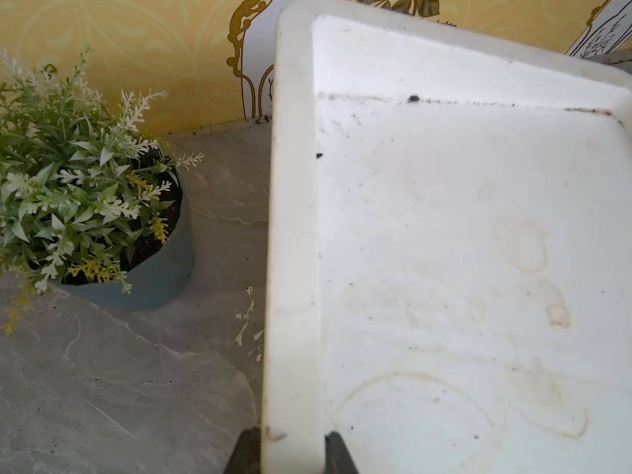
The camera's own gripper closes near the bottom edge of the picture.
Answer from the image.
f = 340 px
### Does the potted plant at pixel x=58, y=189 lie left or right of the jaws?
Left.

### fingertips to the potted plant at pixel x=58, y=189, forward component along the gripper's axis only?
14.3 centimeters.

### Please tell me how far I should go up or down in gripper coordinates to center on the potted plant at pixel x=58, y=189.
2.8 centimeters up.

